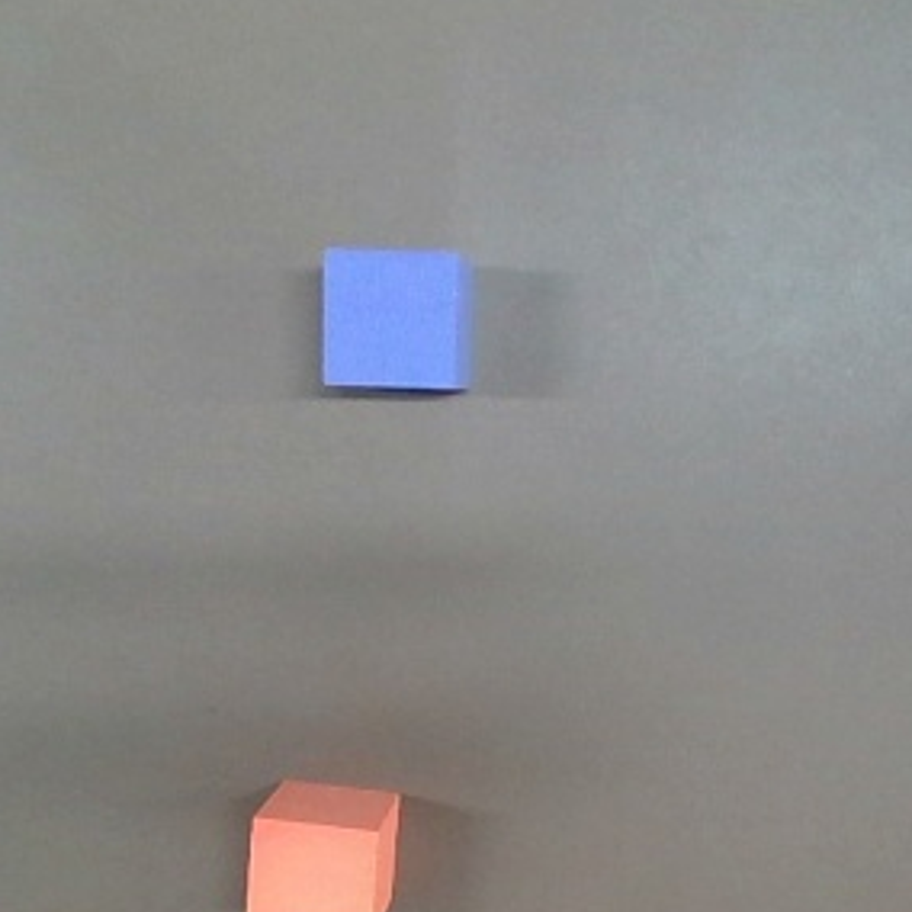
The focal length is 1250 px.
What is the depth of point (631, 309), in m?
0.61
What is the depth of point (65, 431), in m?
0.63
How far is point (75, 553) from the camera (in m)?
0.64
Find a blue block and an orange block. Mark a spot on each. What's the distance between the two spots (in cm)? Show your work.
Blue block: at (393, 322), depth: about 54.9 cm
Orange block: at (322, 842), depth: about 59.6 cm
Offset in the image plane: about 24.3 cm
Depth offset = 59.6 - 54.9 = 4.7 cm
Straight-line distance = sqrt(offset in the image plane^2 + depth offset^2) = sqrt(24.3^2 + 4.7^2) = 24.8 cm
